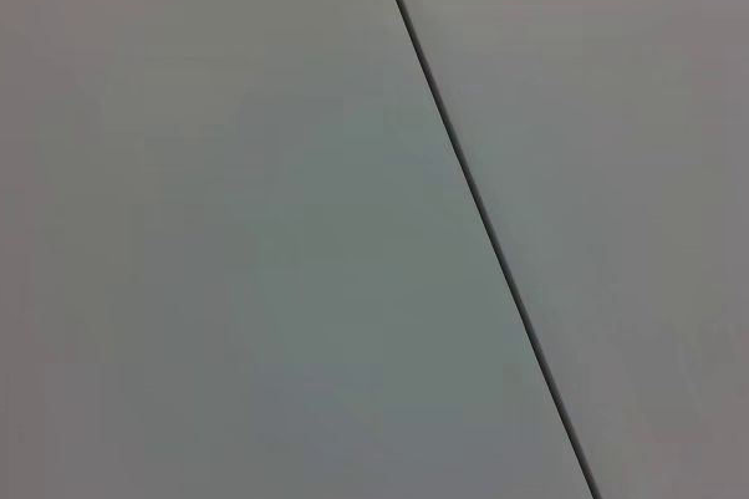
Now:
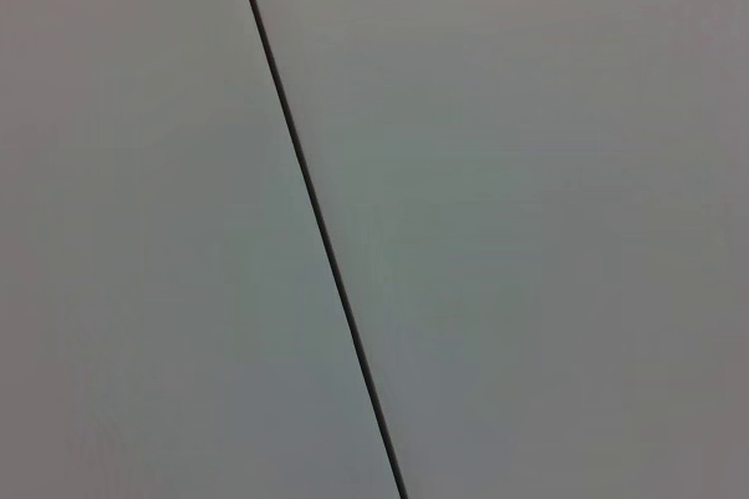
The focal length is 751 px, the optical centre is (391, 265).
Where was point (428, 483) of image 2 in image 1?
[617, 476]
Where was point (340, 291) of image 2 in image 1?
[509, 286]
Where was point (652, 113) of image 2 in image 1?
out of view
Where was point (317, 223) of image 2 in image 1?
[481, 219]
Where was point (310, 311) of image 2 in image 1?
[482, 307]
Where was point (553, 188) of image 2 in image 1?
[721, 168]
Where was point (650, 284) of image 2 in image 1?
out of view
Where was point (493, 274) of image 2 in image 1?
[666, 260]
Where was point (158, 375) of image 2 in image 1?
[342, 375]
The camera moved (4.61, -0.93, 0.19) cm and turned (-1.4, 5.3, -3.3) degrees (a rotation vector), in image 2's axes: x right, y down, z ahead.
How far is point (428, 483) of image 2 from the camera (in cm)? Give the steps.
Match in image 1: (617, 476)
Lens distortion: small
Without the rotation = (617, 476) rotated by (1.4, -5.3, 3.3) degrees = (530, 462)
Parallax in x = 530 − 428 = 102 px
Pixels from centre = 530 − 391 = 139 px
Depth = (focal length × move right − pixels from centre × move ahead) / parallax = (751 × 4.61 − 139 × 0.19) / 102 = (3462.11 − 26.41) / 102 = 3435.7 / 102 = 33.7 cm
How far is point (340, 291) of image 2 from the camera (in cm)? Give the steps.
Match in image 1: (509, 286)
Lens distortion: small
Without the rotation = (509, 286) rotated by (1.4, -5.3, 3.3) degrees = (438, 272)
Parallax in x = 438 − 340 = 98 px
Pixels from centre = 438 − 391 = 47 px
Depth = (focal length × move right − pixels from centre × move ahead) / parallax = (751 × 4.61 − 47 × 0.19) / 98 = (3462.11 − 8.93) / 98 = 3453.18 / 98 = 35.2 cm
